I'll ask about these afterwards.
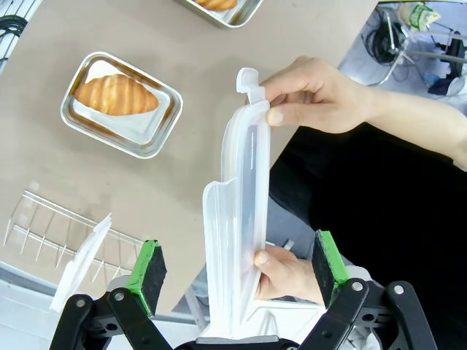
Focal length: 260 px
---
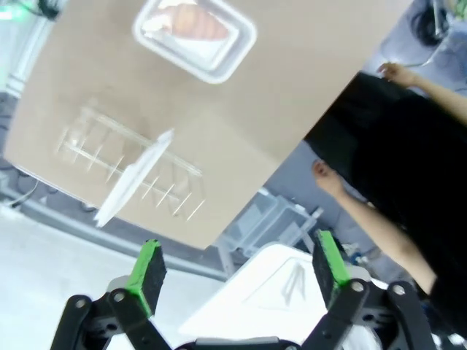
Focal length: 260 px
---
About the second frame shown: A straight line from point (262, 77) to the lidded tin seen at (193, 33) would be 17.7 cm long.
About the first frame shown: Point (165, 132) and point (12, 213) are 36.5 cm apart.
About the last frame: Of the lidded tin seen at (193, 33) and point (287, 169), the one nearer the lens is the lidded tin seen at (193, 33).
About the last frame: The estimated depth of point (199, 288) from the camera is 194.6 cm.
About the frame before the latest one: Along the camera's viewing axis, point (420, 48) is 194.4 cm out.
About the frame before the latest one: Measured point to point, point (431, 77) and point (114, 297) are 313.8 cm apart.
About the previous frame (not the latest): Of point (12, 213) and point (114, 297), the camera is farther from point (12, 213).
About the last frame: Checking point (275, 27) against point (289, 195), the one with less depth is point (275, 27).
